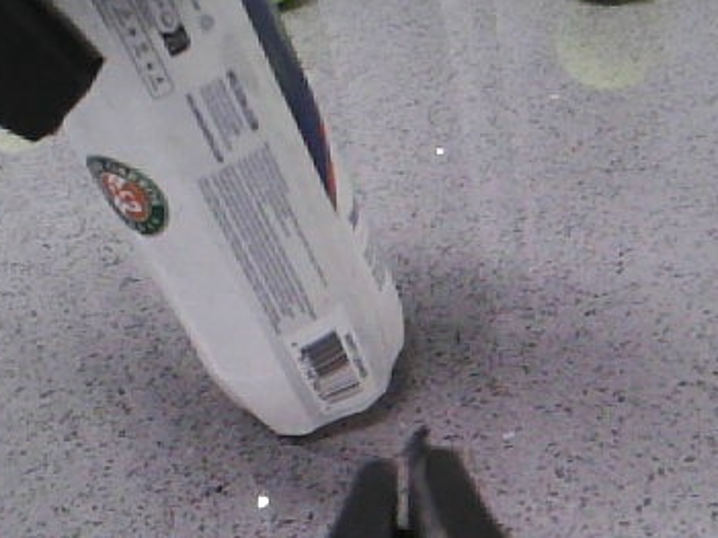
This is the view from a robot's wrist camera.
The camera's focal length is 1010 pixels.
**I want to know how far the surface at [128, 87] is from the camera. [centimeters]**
26.0

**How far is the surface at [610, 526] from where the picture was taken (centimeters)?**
31.7

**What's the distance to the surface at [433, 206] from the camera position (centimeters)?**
47.4

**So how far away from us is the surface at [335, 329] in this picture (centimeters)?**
32.6

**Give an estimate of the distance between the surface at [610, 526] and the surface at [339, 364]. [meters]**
0.100

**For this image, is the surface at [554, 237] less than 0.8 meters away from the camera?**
yes

